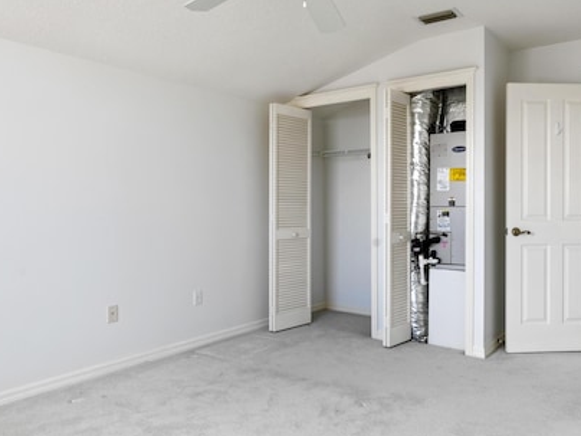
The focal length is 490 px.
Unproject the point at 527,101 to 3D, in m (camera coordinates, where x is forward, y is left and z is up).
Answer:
(3.58, -1.82, 0.90)

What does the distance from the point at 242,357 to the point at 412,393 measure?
1354 mm

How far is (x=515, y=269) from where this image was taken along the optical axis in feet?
11.9

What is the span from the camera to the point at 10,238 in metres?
3.08

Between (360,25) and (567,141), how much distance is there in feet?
5.94

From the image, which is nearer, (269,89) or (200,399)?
(200,399)

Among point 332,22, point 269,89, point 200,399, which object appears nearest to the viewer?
point 332,22

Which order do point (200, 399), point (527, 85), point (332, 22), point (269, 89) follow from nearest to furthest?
point (332, 22) < point (200, 399) < point (527, 85) < point (269, 89)

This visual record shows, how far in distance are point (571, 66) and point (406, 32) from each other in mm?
1397

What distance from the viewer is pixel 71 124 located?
3.32 metres

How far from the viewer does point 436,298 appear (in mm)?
3871

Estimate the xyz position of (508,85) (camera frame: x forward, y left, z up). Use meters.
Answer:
(3.59, -1.67, 1.02)

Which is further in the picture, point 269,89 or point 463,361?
point 269,89

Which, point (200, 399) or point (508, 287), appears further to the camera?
point (508, 287)

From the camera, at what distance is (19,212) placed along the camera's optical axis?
3.11 meters

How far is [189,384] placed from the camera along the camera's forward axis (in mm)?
3236

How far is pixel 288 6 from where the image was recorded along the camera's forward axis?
10.2ft

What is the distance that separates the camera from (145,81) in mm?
3693

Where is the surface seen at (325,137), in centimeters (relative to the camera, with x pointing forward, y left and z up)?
(541, -40, 89)

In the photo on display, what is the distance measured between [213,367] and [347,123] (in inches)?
114

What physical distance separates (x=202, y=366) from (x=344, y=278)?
210cm

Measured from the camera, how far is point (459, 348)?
12.2ft

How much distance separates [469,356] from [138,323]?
2.42 metres
